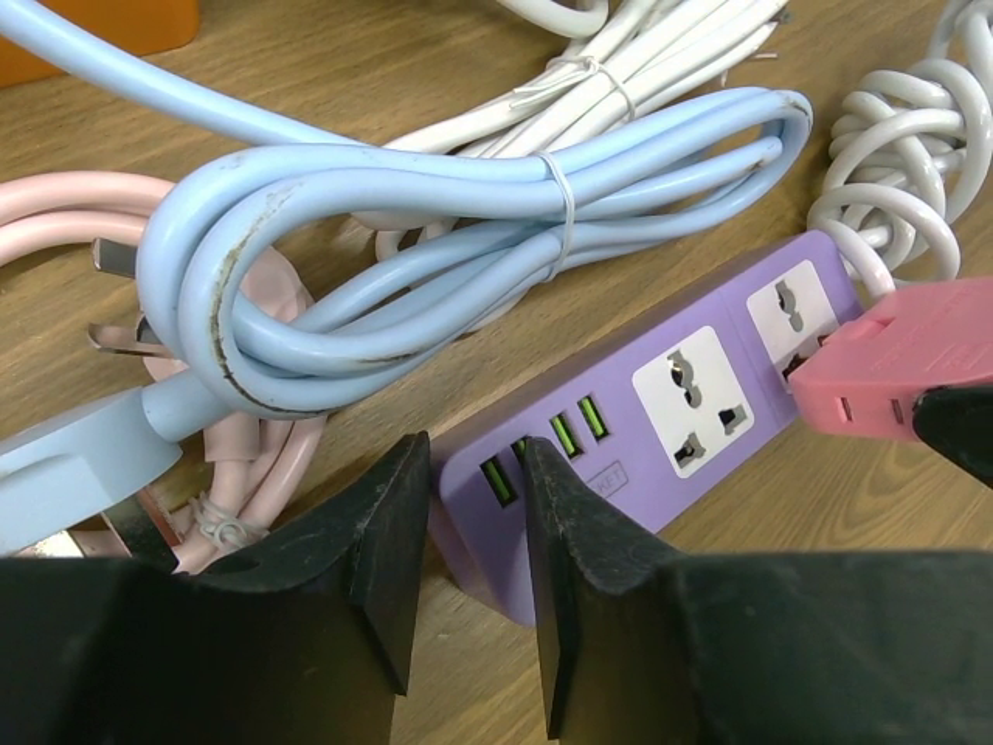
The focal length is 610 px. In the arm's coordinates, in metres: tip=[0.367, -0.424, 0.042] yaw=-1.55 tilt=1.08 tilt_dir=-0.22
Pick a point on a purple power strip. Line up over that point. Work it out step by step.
Purple power strip: pixel (477, 528)
Where the gripper would land: (476, 447)
Offset right in the image ≈ -0.002 m
Offset up in the image ≈ -0.019 m
Image right, in the arm's axes = (cos(yaw), sin(yaw)) = (cos(-1.55), sin(-1.55)) = (0.021, -1.000)
Image up, in the arm's axes = (-sin(yaw), cos(yaw)) = (1.000, 0.021)
Move = offset right × image right + offset up × image up = -0.002 × (0.021, -1.000) + (-0.019) × (1.000, 0.021) = (-0.019, 0.002) m
New position = tip + move = (0.367, -0.424) + (-0.019, 0.002) = (0.348, -0.422) m
Length of the move = √((-0.019)² + 0.002²) = 0.019 m
Lined up before the move (within 0.02 m)? 0.019 < 0.02, so yes
